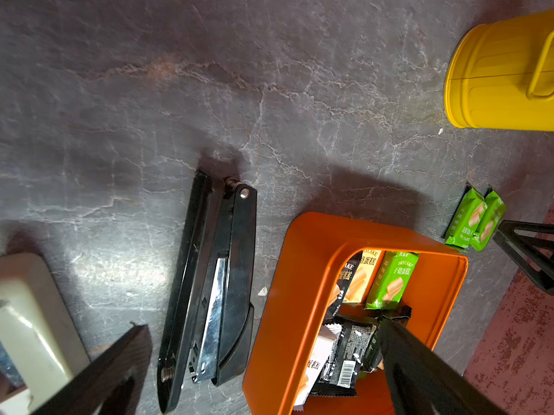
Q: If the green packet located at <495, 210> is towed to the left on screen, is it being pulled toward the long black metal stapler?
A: yes
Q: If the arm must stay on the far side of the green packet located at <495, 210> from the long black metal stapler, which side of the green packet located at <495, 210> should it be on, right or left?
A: right
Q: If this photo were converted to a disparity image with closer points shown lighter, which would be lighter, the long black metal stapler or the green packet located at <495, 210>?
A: the long black metal stapler
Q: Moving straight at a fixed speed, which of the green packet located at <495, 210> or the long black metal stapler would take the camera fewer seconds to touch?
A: the long black metal stapler
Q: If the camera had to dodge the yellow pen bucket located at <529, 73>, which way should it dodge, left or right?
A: left
